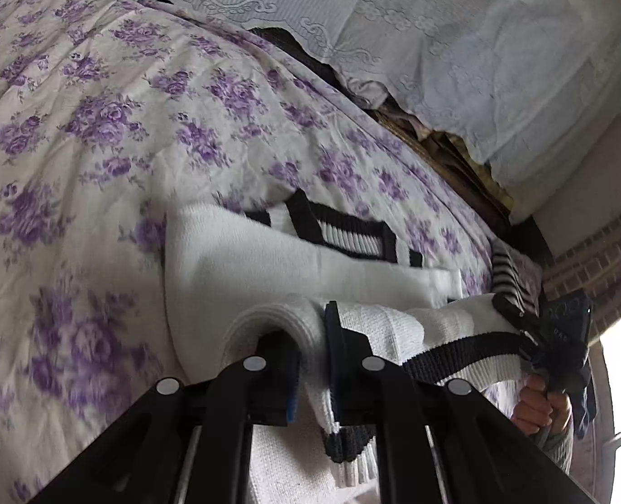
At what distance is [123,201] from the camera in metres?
0.145

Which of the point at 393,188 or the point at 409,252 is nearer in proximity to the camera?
the point at 409,252

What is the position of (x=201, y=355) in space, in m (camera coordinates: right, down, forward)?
(-0.060, 0.058, 0.138)

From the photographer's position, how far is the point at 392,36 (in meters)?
0.387

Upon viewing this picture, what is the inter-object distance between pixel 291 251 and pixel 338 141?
21.4 centimetres

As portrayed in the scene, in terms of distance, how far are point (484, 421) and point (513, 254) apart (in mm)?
799

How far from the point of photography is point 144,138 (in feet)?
0.571

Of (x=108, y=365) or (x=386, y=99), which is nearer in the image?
(x=108, y=365)

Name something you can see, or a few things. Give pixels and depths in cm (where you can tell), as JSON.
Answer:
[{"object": "white knitted sweater", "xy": [242, 271], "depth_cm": 17.2}, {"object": "white lace cover", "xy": [406, 13]}, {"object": "purple-flowered bedspread", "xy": [66, 135]}, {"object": "folded black-and-white striped garment", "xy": [514, 275]}]

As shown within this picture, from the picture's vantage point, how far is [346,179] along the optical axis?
0.332m

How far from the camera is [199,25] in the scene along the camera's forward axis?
0.290m

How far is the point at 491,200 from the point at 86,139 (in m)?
0.948

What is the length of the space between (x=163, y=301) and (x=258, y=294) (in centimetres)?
6.0

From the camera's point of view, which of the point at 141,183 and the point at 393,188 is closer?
the point at 141,183

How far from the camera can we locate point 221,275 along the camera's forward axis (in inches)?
6.39

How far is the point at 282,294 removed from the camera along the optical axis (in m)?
0.185

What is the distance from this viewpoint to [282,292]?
0.186 meters

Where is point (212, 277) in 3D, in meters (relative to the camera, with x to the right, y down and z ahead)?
(-0.059, 0.015, 0.159)
